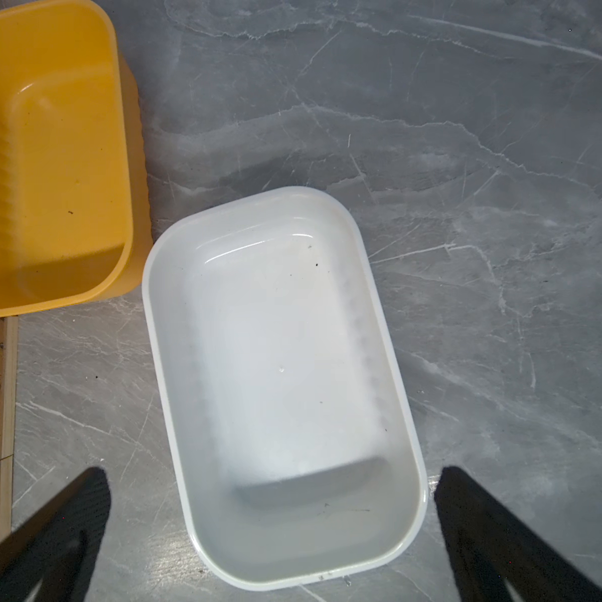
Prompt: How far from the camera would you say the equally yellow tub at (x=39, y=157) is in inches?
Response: It's 13.5 inches away.

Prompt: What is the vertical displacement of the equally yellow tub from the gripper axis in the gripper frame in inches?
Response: 1.8 inches up in the wrist view.

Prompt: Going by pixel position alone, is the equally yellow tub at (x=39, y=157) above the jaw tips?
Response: Yes.

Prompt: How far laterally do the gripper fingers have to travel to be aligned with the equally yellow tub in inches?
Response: My estimate is 9.0 inches left.

